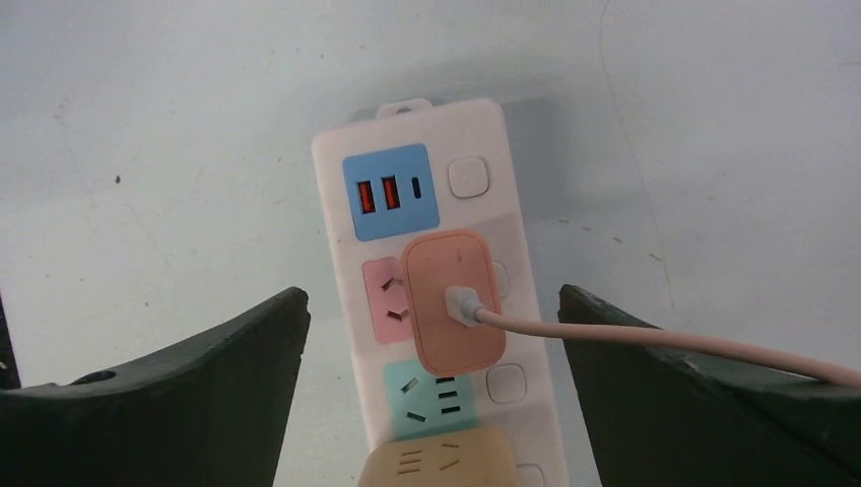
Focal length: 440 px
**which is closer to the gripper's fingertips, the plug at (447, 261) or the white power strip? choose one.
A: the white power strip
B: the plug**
B

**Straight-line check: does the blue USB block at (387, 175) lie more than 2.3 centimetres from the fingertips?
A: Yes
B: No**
A

